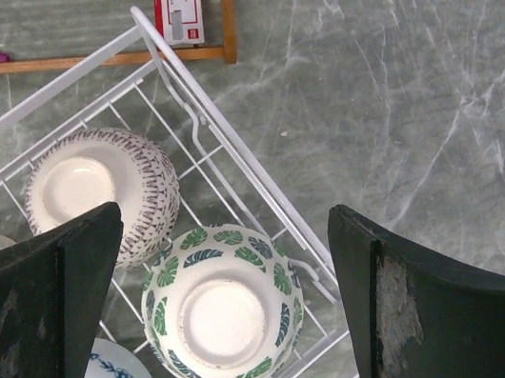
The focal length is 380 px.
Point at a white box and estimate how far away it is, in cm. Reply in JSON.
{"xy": [177, 1], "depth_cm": 34.4}
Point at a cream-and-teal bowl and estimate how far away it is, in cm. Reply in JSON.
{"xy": [222, 306], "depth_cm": 23.4}
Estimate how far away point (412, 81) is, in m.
0.366
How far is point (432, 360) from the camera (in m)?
0.069
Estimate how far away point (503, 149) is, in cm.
35.7
